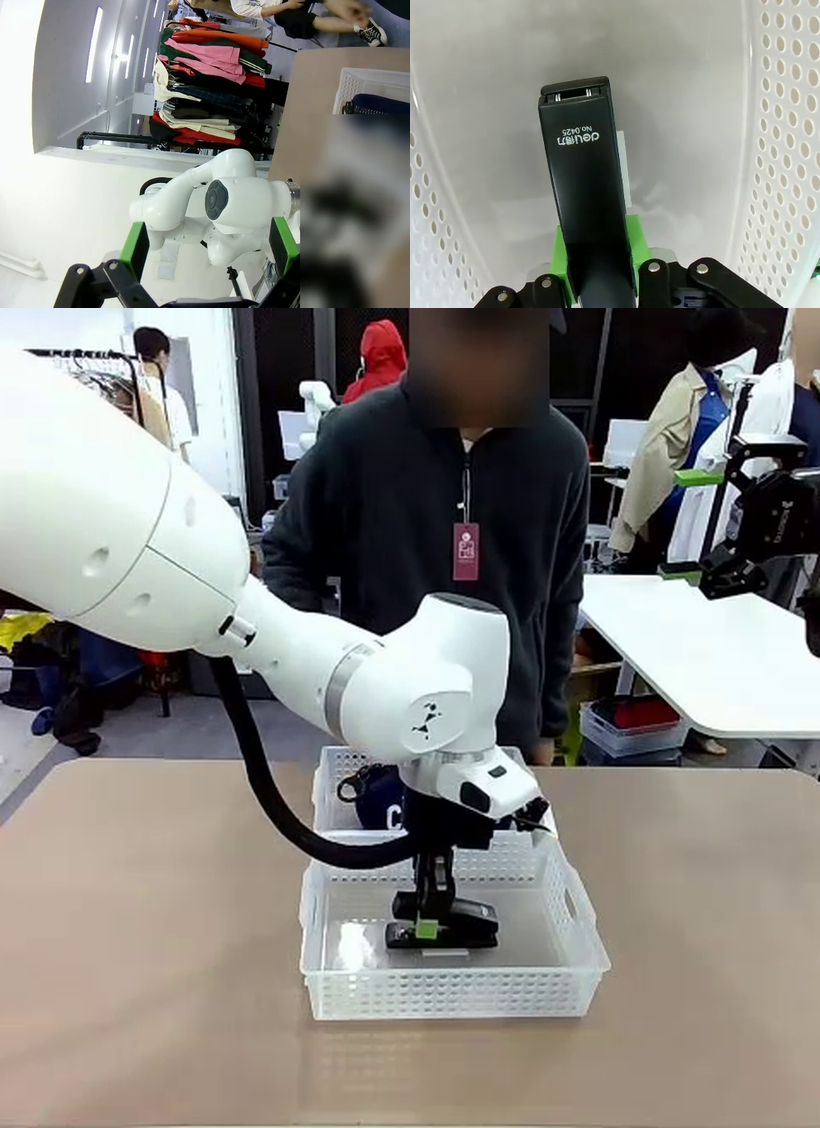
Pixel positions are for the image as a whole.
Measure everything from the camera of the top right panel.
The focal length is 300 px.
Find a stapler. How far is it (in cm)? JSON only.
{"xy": [581, 197], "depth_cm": 12.6}
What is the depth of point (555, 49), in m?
0.15
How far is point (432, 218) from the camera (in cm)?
15.5
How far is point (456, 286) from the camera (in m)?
0.17
